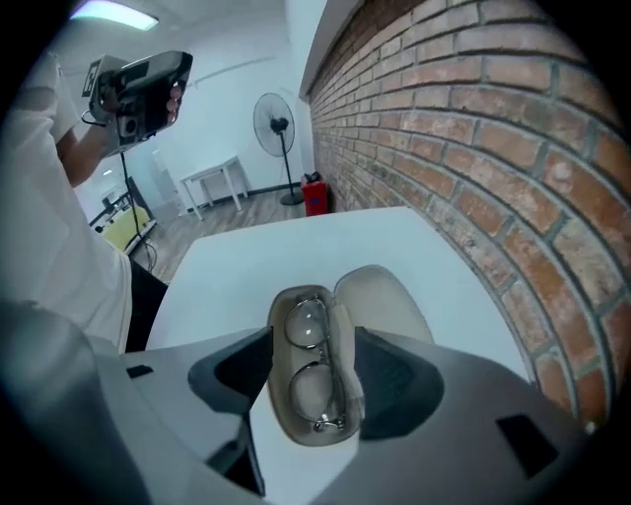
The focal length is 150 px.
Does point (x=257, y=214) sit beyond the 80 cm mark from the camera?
yep
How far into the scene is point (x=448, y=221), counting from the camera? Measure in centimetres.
25.1 cm
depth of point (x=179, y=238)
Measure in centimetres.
176.5 cm
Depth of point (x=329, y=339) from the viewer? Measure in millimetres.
153 mm
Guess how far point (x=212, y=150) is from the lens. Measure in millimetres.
1741 mm
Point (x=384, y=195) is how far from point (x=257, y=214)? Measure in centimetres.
177.1 cm
